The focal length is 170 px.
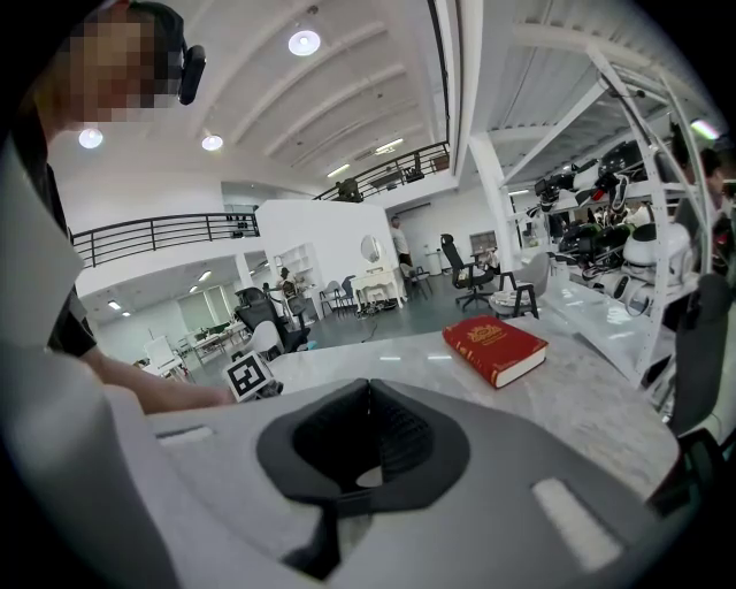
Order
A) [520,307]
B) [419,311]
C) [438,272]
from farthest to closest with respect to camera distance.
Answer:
[438,272] > [419,311] > [520,307]

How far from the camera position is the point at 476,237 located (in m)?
4.66

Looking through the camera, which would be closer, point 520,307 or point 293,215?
point 520,307

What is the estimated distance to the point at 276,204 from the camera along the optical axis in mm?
4299

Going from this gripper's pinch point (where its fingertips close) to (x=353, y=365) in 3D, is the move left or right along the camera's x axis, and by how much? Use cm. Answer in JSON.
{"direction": "left", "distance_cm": 4.5}

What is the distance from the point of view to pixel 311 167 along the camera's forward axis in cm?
684.9

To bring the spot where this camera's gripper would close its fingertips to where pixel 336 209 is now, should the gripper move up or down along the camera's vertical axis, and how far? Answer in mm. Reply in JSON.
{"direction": "up", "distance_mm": 1990}

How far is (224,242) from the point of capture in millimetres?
4025

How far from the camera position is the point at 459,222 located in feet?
15.36

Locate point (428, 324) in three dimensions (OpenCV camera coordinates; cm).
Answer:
(84.4, 44.0, 235.6)

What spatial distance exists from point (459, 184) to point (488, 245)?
209.9 cm

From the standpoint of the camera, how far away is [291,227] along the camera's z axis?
4.31 metres

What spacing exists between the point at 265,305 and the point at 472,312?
8.464 feet

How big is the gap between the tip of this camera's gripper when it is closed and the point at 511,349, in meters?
0.43

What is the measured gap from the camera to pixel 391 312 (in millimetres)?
3287

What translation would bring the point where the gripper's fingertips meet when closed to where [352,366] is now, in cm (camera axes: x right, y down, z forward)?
(-4.9, 19.8, 46.6)

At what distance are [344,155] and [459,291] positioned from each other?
7.60m

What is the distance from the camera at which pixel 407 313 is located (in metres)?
2.99

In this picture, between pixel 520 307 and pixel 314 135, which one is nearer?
pixel 520 307

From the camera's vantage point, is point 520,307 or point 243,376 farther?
point 520,307

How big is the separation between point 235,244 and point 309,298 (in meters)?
2.92

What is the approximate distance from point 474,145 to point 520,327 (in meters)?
2.55

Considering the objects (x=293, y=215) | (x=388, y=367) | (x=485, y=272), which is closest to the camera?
(x=388, y=367)

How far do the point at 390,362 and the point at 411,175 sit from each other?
5.41 m

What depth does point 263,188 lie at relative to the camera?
565.5 centimetres

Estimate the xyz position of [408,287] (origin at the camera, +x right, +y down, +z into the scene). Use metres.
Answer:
(0.937, -0.159, 3.973)

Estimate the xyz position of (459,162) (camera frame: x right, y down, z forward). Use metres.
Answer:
(1.806, -2.609, 2.735)
